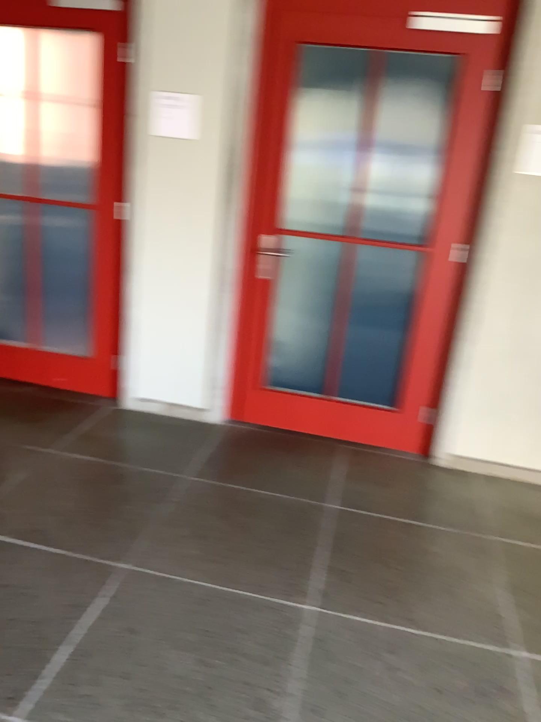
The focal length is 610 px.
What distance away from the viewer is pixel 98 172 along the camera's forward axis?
3256 mm

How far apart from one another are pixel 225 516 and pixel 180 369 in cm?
110

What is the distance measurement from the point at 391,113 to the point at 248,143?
2.33 feet

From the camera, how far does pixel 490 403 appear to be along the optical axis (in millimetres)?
3090

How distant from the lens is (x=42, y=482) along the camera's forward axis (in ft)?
8.68

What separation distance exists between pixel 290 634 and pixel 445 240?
1959 millimetres

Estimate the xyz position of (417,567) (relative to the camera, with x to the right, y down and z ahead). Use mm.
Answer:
(565, 808, 2354)

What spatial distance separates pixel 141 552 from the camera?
2.26 metres

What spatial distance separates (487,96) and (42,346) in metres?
2.76

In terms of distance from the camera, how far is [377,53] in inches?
110

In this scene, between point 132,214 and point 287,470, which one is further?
point 132,214

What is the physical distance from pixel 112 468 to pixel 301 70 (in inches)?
94.7

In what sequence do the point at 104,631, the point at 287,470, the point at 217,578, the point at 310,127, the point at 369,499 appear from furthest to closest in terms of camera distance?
1. the point at 310,127
2. the point at 287,470
3. the point at 369,499
4. the point at 217,578
5. the point at 104,631

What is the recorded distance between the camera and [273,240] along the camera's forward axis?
318 cm

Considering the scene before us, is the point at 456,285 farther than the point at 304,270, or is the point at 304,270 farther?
the point at 304,270

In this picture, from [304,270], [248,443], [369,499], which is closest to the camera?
[369,499]

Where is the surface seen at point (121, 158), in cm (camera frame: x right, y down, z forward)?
(-81, -107, 324)

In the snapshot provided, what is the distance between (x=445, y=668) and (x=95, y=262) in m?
2.62

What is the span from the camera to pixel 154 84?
119 inches

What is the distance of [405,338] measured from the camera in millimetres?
3219

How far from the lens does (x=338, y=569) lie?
2.28 m

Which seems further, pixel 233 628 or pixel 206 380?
pixel 206 380

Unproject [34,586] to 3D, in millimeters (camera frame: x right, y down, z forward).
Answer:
(-798, 764, 2031)
